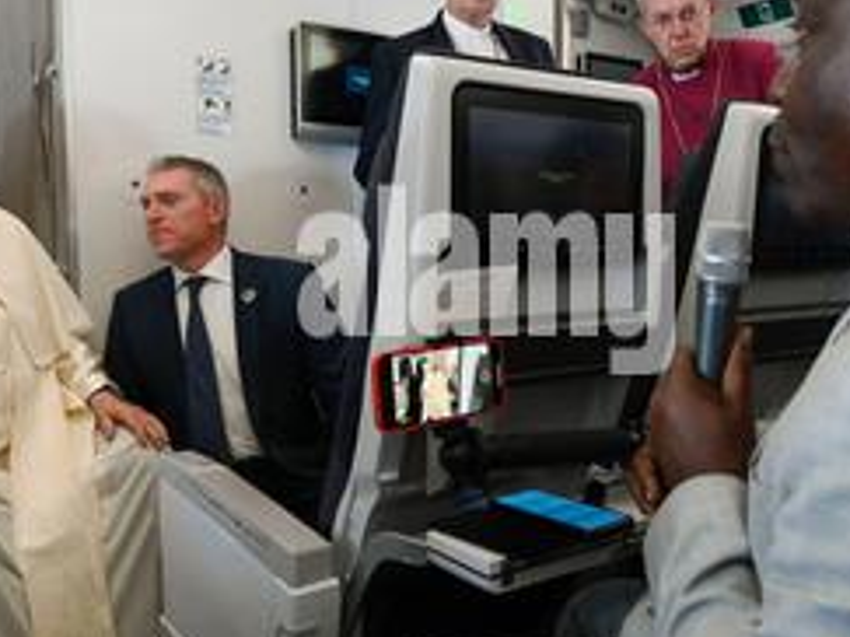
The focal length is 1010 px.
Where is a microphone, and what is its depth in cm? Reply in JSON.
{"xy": [718, 295], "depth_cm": 110.3}
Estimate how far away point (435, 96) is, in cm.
117.7
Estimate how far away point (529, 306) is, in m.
1.315
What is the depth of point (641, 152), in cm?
141.4
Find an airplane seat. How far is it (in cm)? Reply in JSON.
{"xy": [320, 589], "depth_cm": 124.4}
